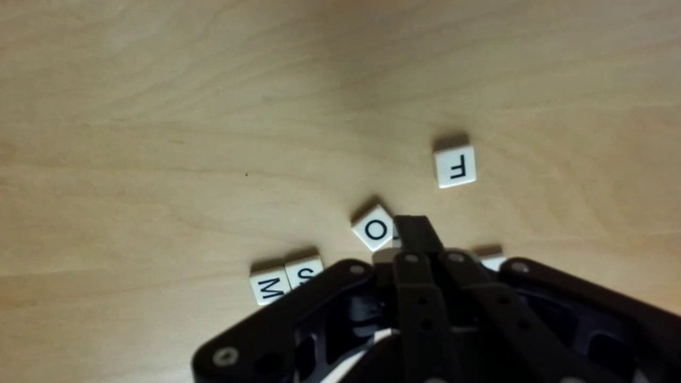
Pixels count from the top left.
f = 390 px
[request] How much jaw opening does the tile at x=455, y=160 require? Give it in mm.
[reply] About 19 millimetres, judging by the image.
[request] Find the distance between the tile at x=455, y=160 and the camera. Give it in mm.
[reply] 186 millimetres.
